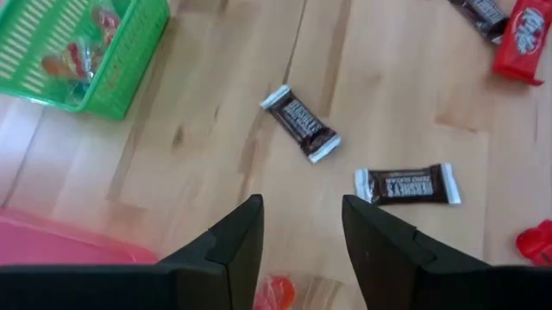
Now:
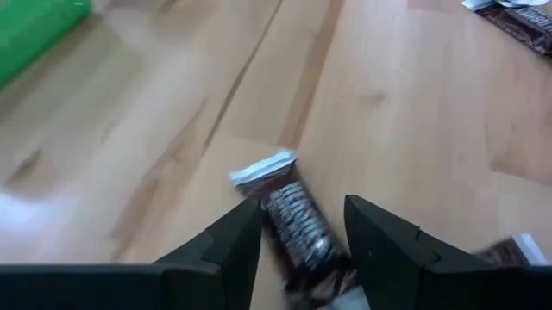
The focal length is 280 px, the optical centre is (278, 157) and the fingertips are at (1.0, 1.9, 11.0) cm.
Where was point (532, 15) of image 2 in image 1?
[485, 5]
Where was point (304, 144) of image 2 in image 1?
[332, 114]
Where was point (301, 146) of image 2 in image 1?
[331, 116]
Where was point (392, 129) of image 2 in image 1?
[384, 100]
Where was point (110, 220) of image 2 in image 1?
[235, 163]
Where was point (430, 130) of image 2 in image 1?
[405, 99]
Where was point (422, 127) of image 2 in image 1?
[401, 97]
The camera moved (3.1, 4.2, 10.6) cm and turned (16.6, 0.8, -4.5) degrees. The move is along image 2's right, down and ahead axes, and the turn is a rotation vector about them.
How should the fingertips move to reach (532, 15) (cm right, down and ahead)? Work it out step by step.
Match in image 1: (485, 5)
Lens distortion: small
Without the rotation = (485, 5) rotated by (-16.6, -0.8, 4.5) degrees = (467, 113)
Shift in y = 113 - 15 = 98 px
Pixels from centre = 113 - 157 = -44 px
Depth = (focal length · move down - pixels from centre · move ahead) / shift = (280 · 4.2 - (-44) · 10.6) / 98 = (1176 - (-466.4)) / 98 = 1642.4 / 98 = 16.8 cm
Right of the camera ≈ 15.4 cm
Down from the camera ≈ -8.6 cm
From the fingertips = (right, down, depth) - fingertips = (15.4, -8.6, 16.8) - (1.0, 1.9, 11.0) = (14.4, -10.5, 5.8) cm
Between the fingers? no
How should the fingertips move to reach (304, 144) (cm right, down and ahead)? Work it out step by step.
Match in image 1: (332, 114)
Lens distortion: small
Without the rotation = (332, 114) rotated by (-16.6, -0.8, 4.5) degrees = (328, 200)
Shift in y = 200 - 144 = 56 px
Pixels from centre = 200 - 157 = 43 px
Depth = (focal length · move down - pixels from centre · move ahead) / shift = (280 · 4.2 - 43 · 10.6) / 56 = (1176 - 455.8) / 56 = 720.2 / 56 = 12.9 cm
Right of the camera = (x - centre x) · depth / focal length = (304 - 278) · 12.9 / 280 = 1.2 cm
Down from the camera = (y - centre y) · depth / focal length = (144 - 157) · 12.9 / 280 = -0.6 cm
From the fingertips = (right, down, depth) - fingertips = (1.2, -0.6, 12.9) - (1.0, 1.9, 11.0) = (0.2, -2.5, 1.9) cm
Between the fingers? no
